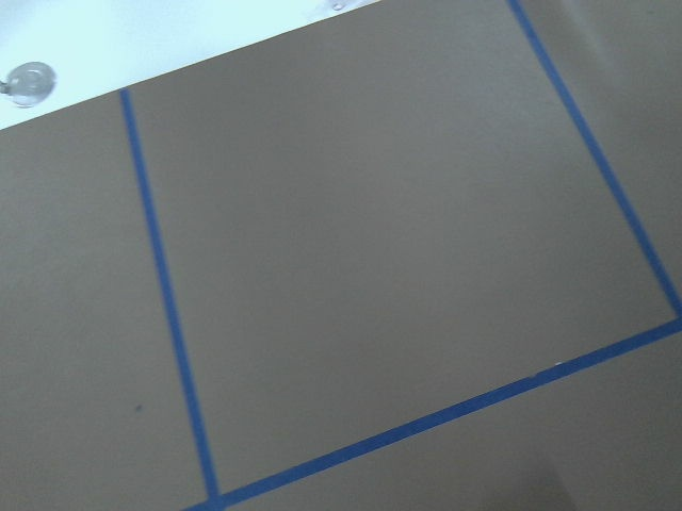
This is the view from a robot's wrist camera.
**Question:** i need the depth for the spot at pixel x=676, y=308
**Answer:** About 0.408 metres.

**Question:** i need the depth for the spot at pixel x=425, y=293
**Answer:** About 0.425 metres.

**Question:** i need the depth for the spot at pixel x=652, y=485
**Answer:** About 0.373 metres.

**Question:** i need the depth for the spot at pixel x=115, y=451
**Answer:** About 0.406 metres.

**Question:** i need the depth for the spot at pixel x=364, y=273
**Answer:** About 0.434 metres.

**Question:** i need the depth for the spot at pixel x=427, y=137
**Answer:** About 0.466 metres.

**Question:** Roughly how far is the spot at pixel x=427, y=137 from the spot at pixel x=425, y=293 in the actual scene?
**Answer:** About 0.150 metres.

